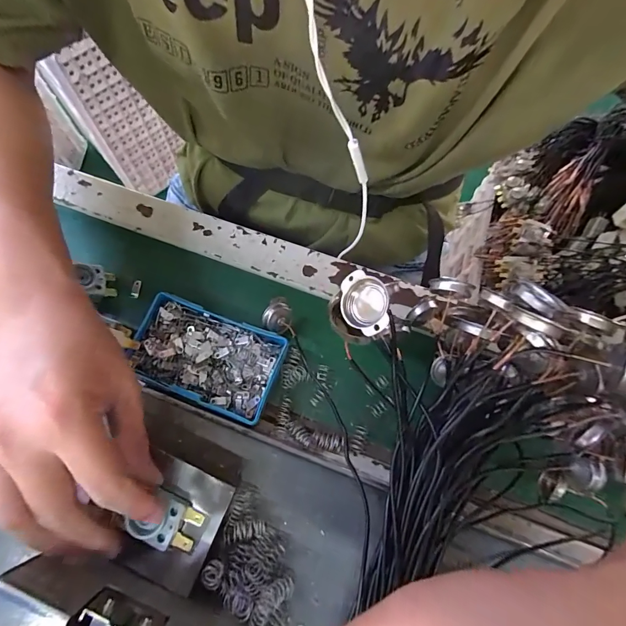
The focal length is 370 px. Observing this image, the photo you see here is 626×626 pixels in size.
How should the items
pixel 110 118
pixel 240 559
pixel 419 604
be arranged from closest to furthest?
1. pixel 419 604
2. pixel 240 559
3. pixel 110 118

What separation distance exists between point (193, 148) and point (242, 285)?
16.2 cm

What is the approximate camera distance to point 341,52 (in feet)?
0.672

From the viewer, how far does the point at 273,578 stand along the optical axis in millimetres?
231

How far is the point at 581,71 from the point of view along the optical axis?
180mm

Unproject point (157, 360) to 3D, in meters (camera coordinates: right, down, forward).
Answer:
(-0.126, 0.038, 0.286)

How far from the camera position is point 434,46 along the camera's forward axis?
0.189 m

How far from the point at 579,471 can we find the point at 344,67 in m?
0.287

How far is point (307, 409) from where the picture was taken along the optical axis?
298 mm

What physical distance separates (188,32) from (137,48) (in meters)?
0.110

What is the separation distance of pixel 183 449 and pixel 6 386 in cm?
11.9

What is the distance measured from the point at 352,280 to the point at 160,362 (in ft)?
0.569

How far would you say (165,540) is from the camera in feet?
0.683

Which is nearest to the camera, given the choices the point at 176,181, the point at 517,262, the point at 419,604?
the point at 419,604

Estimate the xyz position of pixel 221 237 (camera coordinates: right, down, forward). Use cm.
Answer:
(-8.6, -7.0, 33.7)

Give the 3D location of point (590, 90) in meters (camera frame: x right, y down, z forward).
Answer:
(0.124, -0.100, 0.182)

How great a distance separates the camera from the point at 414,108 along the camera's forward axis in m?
0.217

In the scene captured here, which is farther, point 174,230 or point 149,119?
point 149,119

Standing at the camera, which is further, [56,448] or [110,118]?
[110,118]

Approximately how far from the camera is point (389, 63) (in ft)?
0.656

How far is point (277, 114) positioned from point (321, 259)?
122 mm

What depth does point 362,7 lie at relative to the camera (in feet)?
0.599

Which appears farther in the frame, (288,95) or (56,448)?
(288,95)
